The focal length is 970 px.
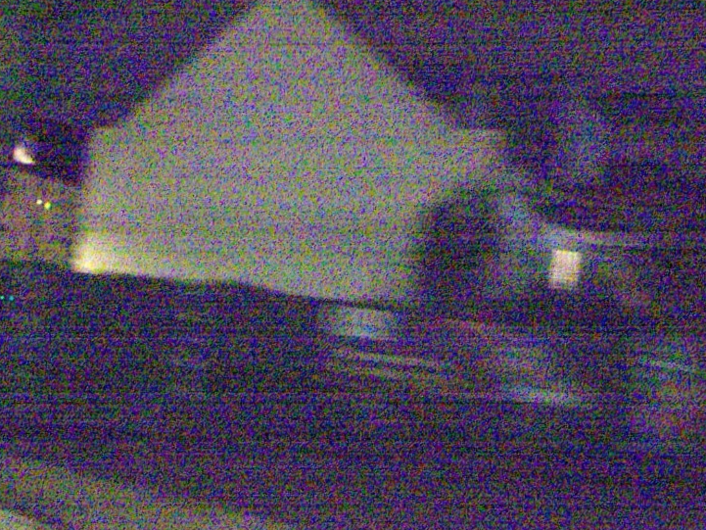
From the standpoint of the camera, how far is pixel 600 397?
14.3 m

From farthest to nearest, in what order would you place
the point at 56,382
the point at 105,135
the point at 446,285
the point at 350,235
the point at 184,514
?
the point at 105,135 > the point at 350,235 > the point at 446,285 > the point at 56,382 > the point at 184,514

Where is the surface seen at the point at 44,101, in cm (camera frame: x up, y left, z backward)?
(166, 329, -1042)

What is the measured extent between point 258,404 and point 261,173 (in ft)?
29.2

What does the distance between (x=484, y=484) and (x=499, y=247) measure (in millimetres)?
11255

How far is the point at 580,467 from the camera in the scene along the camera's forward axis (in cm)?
1323

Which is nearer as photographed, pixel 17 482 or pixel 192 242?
pixel 17 482

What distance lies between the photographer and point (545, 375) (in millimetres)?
13494

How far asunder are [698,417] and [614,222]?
263 inches

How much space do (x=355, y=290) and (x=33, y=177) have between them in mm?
22480

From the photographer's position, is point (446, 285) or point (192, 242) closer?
point (446, 285)

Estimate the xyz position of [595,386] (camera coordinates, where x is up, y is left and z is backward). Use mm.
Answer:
(-1715, -3547, -14145)

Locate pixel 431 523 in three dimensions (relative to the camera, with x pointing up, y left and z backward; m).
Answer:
(-2.16, -0.68, -8.23)

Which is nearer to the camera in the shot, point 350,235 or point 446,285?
point 446,285

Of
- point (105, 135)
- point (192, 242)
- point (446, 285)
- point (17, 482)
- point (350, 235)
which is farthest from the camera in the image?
point (105, 135)

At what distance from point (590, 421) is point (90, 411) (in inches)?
282

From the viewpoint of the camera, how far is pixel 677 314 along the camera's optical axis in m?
15.2

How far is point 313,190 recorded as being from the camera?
20099 mm

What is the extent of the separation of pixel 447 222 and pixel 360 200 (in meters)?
2.01

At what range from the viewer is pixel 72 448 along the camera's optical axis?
32.9 feet

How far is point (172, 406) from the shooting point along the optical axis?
12.6m

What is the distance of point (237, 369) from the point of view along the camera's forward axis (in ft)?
41.5

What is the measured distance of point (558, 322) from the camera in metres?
16.6
